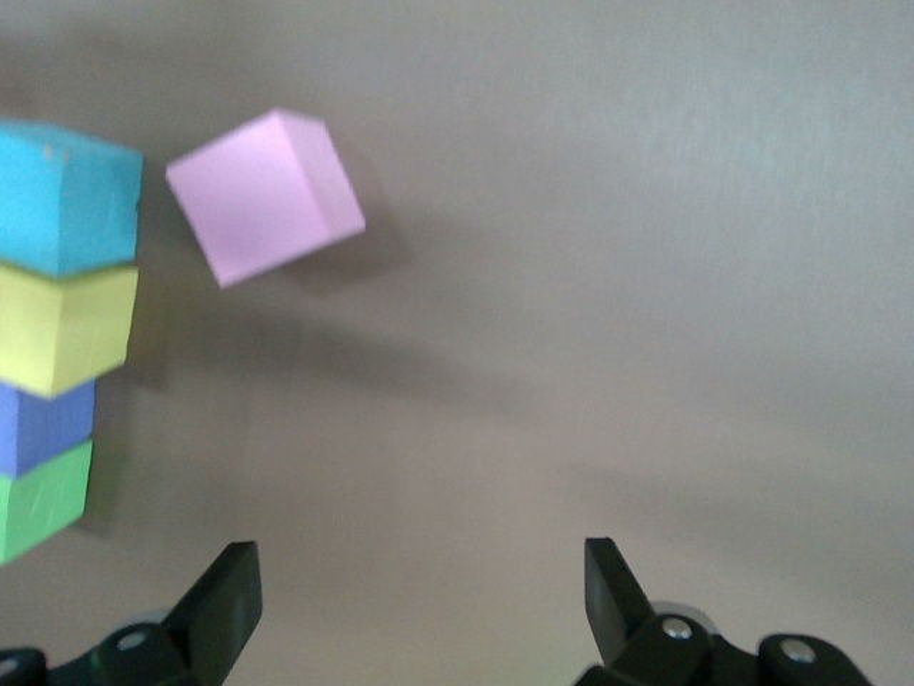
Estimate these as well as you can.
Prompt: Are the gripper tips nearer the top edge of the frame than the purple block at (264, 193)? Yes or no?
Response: No.

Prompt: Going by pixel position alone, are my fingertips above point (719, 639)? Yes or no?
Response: Yes.

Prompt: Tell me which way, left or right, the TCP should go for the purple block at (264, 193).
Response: Left.

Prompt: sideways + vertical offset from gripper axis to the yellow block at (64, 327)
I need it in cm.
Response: 19.6 centimeters left; 5.4 centimeters up.

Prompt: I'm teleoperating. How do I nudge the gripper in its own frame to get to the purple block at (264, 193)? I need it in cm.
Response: 7.4 centimeters left; 11.6 centimeters up; 9.2 centimeters forward.

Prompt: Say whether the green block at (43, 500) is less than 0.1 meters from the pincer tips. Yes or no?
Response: No.

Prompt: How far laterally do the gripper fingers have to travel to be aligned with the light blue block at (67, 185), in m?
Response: 0.176 meters left.

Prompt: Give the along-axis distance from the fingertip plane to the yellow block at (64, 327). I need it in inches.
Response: Approximately 5.3 inches.

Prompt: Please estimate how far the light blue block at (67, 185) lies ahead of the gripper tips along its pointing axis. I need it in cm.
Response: Approximately 11.4 centimeters.

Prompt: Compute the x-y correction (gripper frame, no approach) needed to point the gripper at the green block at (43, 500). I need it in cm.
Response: 24.9 centimeters left; 5.8 centimeters down.

